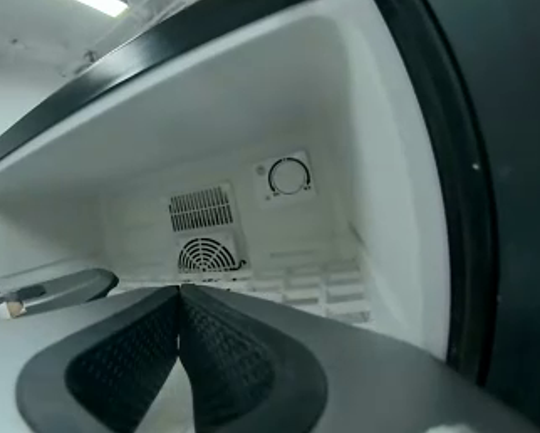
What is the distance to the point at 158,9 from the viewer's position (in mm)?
1922

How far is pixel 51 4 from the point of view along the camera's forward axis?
1.27 m

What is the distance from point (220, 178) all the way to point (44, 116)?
20.7 centimetres

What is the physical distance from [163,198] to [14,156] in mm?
204

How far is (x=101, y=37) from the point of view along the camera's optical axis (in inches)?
74.01

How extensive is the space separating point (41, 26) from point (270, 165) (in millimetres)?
3214

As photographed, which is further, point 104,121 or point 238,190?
point 238,190

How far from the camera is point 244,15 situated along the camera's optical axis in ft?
0.27

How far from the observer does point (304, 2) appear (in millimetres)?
77

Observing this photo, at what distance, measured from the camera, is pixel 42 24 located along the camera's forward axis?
1436 mm

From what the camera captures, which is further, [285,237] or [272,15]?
[285,237]

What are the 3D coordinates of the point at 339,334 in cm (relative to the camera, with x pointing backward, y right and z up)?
(-8.1, 2.3, -3.7)

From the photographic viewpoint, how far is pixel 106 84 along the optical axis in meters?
0.10

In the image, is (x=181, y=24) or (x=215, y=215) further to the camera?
(x=215, y=215)

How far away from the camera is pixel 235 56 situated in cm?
9.4

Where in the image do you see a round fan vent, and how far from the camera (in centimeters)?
(202,255), 32.3 centimeters

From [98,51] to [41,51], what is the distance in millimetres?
687

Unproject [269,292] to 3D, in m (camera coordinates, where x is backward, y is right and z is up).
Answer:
(-0.291, 0.001, -0.085)
